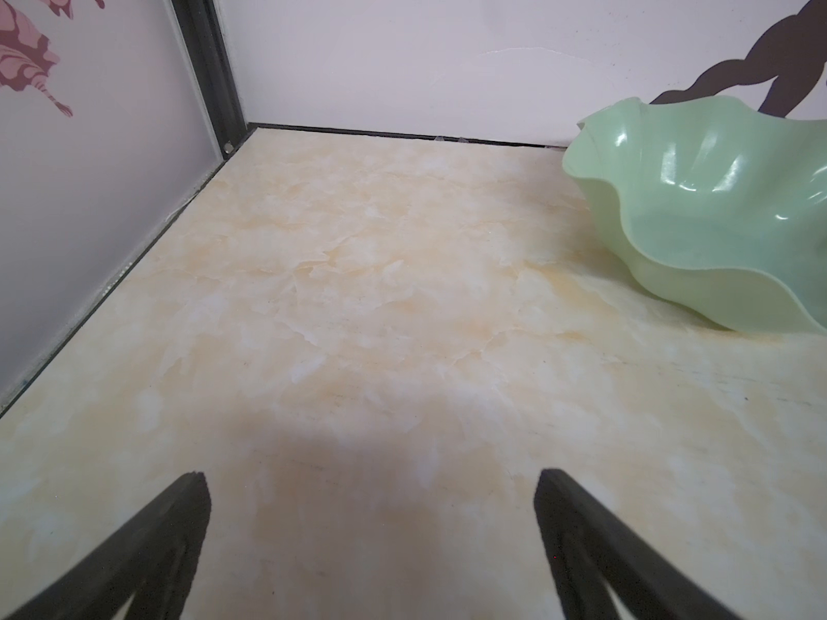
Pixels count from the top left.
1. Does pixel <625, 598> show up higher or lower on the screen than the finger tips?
lower
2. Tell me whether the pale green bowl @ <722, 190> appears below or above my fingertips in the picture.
above
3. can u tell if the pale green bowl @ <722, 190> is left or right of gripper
right
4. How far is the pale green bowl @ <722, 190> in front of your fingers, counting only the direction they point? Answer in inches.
about 9.1 inches
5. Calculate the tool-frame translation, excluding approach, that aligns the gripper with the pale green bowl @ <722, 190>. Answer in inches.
11.8 inches to the right, 1.2 inches up
